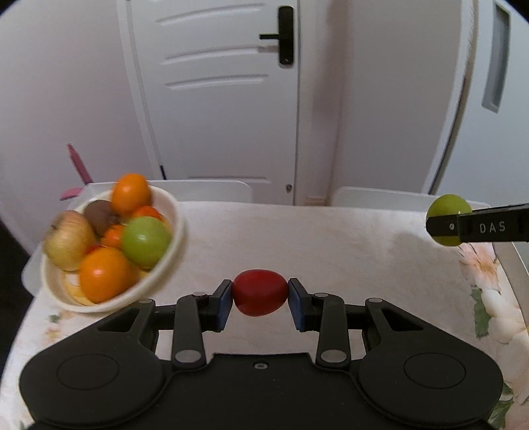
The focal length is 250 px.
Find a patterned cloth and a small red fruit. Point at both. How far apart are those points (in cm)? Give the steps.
Patterned cloth: at (355, 254), depth ≈ 26.7 cm
Small red fruit: at (260, 291), depth ≈ 13.5 cm
Difference across the image ≈ 10.9 cm
Depth difference = 26.7 - 13.5 = 13.2 cm
Distance = √(difference across the image² + depth difference²) = √(10.9² + 13.2²) = 17.1 cm
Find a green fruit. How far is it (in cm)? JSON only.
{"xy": [145, 239], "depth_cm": 22.5}
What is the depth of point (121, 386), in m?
0.043
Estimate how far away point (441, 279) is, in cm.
23.1
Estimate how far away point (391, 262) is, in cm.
25.5
